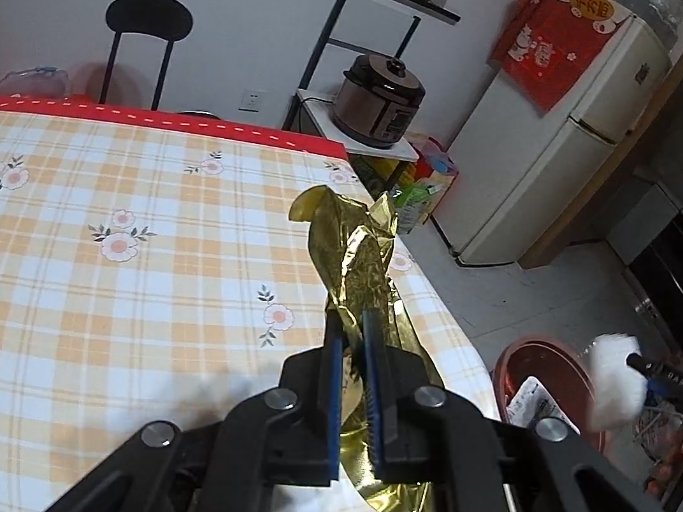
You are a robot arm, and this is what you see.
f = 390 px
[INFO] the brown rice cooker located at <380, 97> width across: 26 cm
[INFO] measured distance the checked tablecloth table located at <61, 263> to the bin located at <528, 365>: 67 cm
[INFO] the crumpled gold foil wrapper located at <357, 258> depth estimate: 13 cm
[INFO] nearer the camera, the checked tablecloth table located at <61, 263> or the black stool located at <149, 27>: the checked tablecloth table
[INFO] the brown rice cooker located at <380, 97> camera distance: 120 cm
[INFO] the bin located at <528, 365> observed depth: 58 cm
